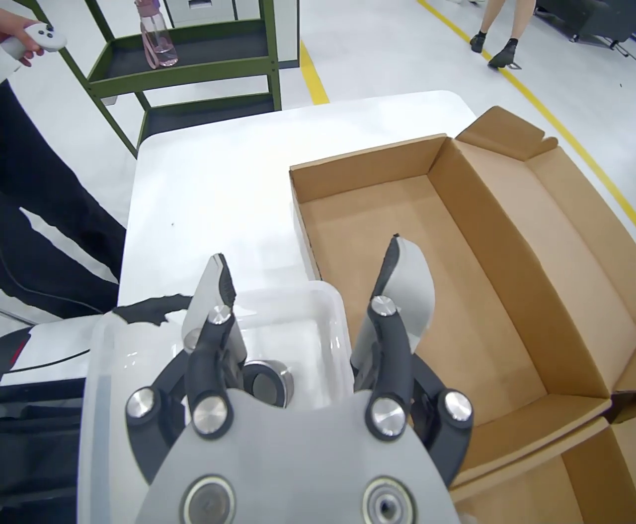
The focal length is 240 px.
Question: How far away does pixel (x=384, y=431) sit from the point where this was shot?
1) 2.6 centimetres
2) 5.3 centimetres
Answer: 2

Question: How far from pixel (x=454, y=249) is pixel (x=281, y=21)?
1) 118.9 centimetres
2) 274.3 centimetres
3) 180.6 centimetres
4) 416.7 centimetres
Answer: 3

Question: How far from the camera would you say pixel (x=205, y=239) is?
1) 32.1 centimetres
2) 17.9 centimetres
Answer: 1

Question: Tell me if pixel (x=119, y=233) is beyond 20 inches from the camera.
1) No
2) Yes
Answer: 2

